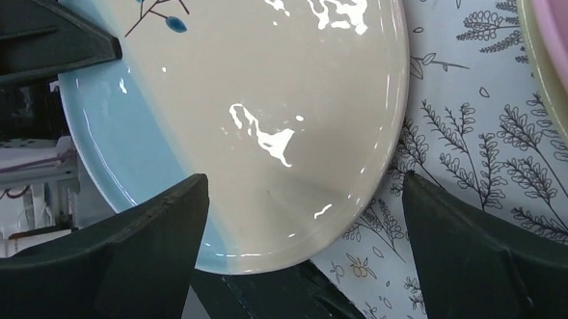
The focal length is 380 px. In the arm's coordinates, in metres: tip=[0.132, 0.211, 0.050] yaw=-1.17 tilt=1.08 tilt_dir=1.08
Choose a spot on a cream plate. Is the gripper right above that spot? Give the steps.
Cream plate: pixel (254, 13)
Going straight down, the gripper lands at: (349, 173)
Gap right in the image: about -0.043 m
Gap up in the image: about 0.071 m
Image right, in the arm's axes = (cos(yaw), sin(yaw)) = (cos(-1.17), sin(-1.17)) = (0.390, -0.921)
Image up, in the arm's axes = (-sin(yaw), cos(yaw)) = (0.921, 0.390)
Move = gap right * image right + gap up * image up = -0.043 * (0.390, -0.921) + 0.071 * (0.921, 0.390) = (0.049, 0.067) m
Target = tip + move = (0.132, 0.211) + (0.049, 0.067) = (0.181, 0.278) m
Length of the move = sqrt(0.049^2 + 0.067^2) = 0.083 m
Lined up (within 0.02 m)? 0.083 >= 0.02, so no
